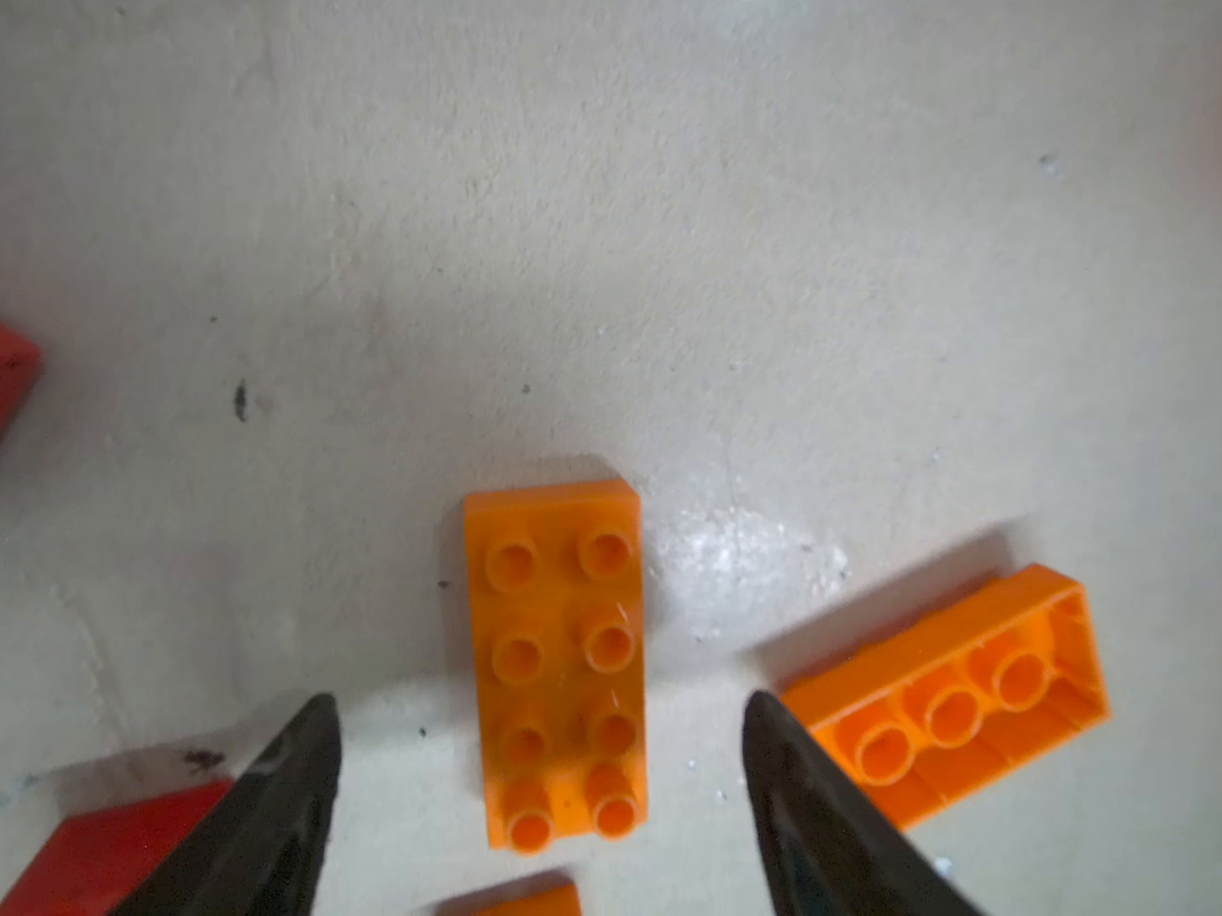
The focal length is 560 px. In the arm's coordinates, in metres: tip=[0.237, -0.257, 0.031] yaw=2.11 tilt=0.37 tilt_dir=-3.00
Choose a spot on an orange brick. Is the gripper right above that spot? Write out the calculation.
Orange brick: pixel (556, 667)
Spot straight below the gripper: (529, 690)
Offset right in the image ≈ 0.006 m
Offset up in the image ≈ 0.004 m
Image right, in the arm's axes = (cos(yaw), sin(yaw)) = (cos(2.11), sin(2.11)) = (-0.513, 0.858)
Image up, in the arm's axes = (-sin(yaw), cos(yaw)) = (-0.858, -0.513)
Move = offset right × image right + offset up × image up = 0.006 × (-0.513, 0.858) + 0.004 × (-0.858, -0.513) = (-0.007, 0.003) m
Target = tip + move = (0.237, -0.257) + (-0.007, 0.003) = (0.230, -0.254) m
Length of the move = √((-0.007)² + 0.003²) = 0.008 m
Lined up (within 0.02 m)? 0.008 < 0.02, so yes
